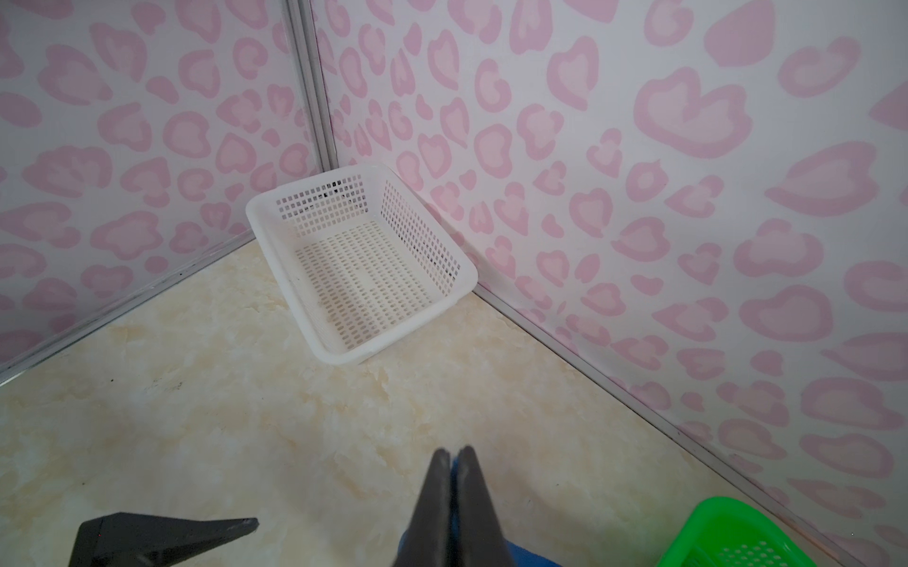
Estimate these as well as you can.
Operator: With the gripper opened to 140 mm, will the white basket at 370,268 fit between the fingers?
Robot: No.
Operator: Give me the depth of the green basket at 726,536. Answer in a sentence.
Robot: The camera sees the green basket at 726,536 at a depth of 380 mm.
